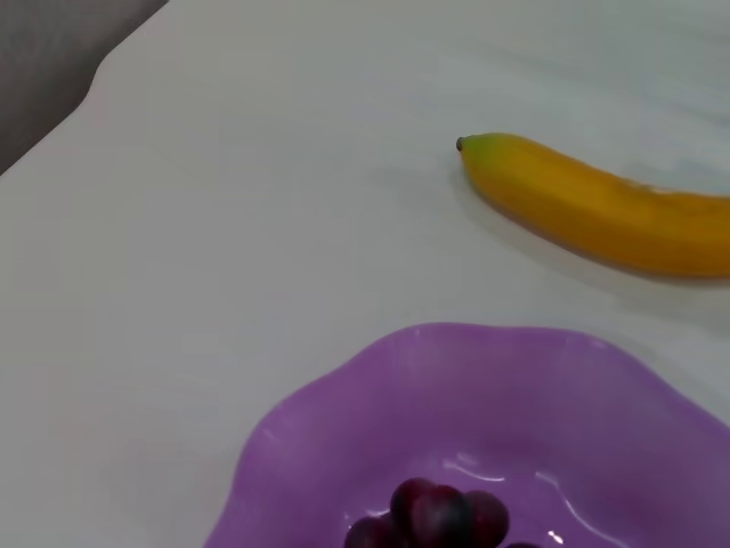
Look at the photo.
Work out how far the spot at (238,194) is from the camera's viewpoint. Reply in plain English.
In camera coordinates, the spot at (238,194) has a depth of 0.434 m.
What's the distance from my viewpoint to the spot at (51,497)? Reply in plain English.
In this image, the depth of the spot at (51,497) is roughly 0.342 m.
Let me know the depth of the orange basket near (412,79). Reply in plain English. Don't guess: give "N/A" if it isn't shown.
N/A
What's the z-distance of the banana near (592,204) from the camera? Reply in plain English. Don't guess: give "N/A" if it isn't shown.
The camera depth at the banana near (592,204) is 0.347 m.
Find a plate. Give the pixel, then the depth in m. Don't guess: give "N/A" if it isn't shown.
(341,411), 0.290 m
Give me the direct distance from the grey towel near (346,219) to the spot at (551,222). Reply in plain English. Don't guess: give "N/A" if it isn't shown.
N/A
